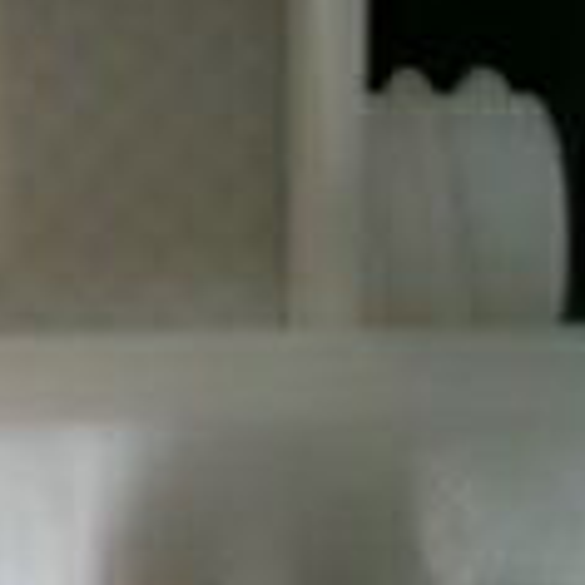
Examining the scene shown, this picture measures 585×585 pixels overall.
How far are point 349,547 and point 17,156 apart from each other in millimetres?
76

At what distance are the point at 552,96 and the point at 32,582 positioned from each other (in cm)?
9.4

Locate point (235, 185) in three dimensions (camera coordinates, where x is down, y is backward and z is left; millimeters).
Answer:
(-10, -129, 9)

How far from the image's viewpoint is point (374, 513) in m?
0.07

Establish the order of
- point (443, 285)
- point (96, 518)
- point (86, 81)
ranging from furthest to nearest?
1. point (86, 81)
2. point (443, 285)
3. point (96, 518)

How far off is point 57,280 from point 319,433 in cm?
7.3

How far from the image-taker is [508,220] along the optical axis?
95 millimetres

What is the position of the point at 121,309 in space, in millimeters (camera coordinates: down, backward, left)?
(2, -133, 29)

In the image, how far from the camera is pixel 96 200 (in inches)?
5.04

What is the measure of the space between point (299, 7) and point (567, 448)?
0.202 feet

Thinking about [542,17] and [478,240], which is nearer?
[478,240]

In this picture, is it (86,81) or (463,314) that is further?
(86,81)

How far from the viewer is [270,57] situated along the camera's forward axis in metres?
0.12

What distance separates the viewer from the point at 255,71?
4.94 inches

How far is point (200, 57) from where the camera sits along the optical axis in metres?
0.12

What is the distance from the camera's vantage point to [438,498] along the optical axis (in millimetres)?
75

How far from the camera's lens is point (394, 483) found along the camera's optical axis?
7.4cm

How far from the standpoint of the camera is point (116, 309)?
0.13 metres

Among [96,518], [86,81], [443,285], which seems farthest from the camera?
[86,81]

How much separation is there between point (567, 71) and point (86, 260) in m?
0.08

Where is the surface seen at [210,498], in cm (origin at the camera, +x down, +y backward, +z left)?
(1.1, -7.3, 0.8)
